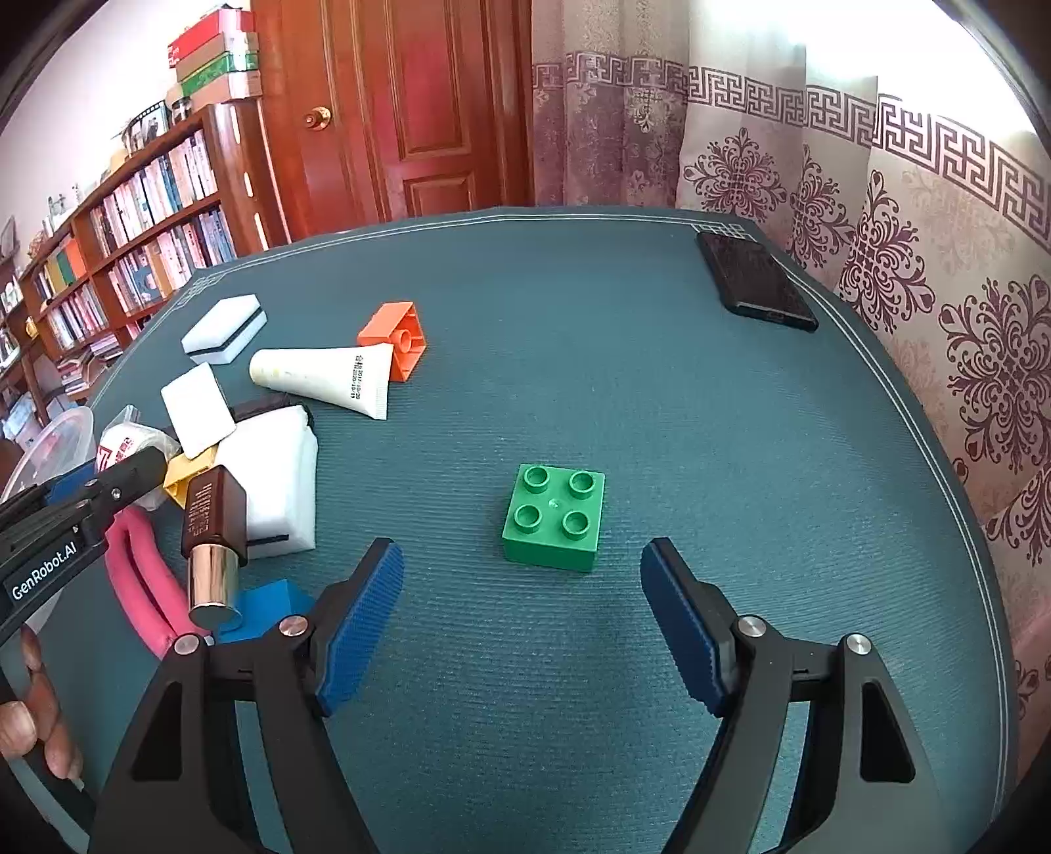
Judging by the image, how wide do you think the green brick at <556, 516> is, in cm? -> 3.0
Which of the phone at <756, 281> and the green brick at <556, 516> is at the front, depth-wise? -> green brick
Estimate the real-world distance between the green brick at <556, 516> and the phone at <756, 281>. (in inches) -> 10.4
